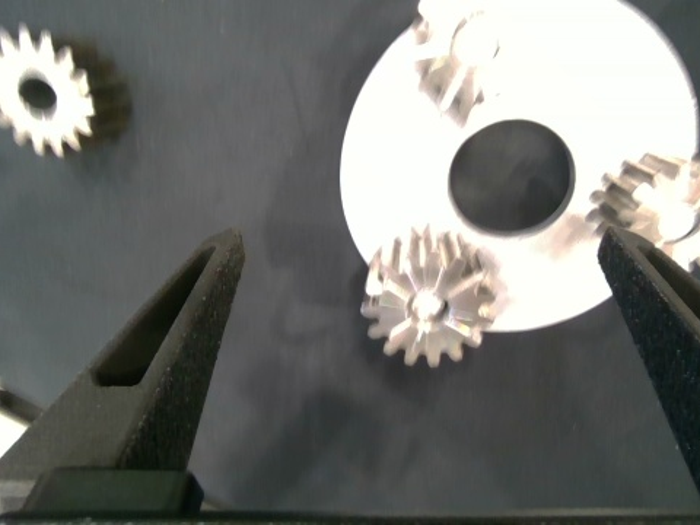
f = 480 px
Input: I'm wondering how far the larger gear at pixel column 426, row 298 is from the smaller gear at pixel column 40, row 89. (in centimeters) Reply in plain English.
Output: In the real scene, the smaller gear at pixel column 40, row 89 and the larger gear at pixel column 426, row 298 are separated by 17.8 centimeters, point to point.
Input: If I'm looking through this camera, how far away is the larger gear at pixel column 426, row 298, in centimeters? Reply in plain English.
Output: Along the camera's viewing axis, the larger gear at pixel column 426, row 298 is 17.6 centimeters out.
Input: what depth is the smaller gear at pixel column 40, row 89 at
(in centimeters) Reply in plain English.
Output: Relative to the camera, the smaller gear at pixel column 40, row 89 sits at a depth of 20.0 centimeters.
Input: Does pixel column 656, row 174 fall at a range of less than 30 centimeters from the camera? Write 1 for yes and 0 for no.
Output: 1
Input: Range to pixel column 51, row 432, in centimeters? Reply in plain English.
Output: Along the camera's viewing axis, pixel column 51, row 432 is 7.0 centimeters out.
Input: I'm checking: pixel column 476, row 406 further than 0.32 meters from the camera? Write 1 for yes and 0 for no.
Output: 0
